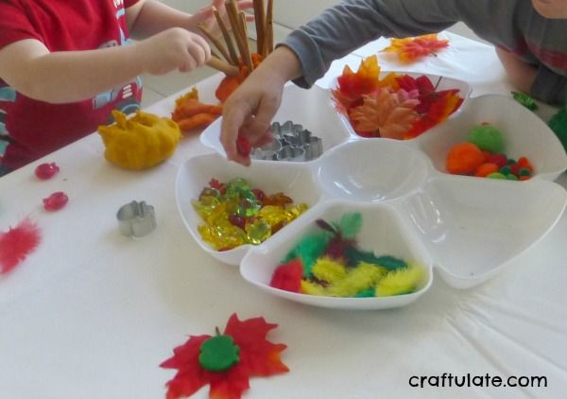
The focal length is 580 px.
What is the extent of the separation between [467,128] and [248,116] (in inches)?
10.5

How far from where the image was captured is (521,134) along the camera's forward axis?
646 mm

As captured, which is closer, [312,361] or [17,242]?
[312,361]

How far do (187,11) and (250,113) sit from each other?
4.38 ft

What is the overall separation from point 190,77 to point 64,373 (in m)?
1.38

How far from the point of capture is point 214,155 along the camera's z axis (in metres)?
0.63

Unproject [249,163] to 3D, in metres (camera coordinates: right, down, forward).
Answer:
(-0.04, -0.04, 0.59)

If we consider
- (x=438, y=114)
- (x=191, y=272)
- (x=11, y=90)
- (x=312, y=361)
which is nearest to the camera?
(x=312, y=361)

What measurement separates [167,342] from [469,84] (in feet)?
1.58

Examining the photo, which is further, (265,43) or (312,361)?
(265,43)

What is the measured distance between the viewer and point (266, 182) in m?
0.62

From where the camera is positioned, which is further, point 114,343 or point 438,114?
point 438,114

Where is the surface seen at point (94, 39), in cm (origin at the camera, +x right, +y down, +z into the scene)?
(-28, -24, 86)

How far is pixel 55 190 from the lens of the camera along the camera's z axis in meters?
0.65

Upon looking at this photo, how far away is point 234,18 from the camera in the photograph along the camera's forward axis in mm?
710

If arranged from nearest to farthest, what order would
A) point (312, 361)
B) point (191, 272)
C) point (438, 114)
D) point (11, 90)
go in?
point (312, 361), point (191, 272), point (438, 114), point (11, 90)

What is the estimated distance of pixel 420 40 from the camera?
2.82 ft

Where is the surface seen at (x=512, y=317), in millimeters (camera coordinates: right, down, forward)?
(182, 93, 458)

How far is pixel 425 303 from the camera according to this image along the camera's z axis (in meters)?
0.47

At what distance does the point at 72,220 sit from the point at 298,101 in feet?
1.02

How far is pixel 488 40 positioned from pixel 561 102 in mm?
117

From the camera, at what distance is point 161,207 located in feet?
2.01

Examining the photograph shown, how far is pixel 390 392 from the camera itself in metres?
0.41
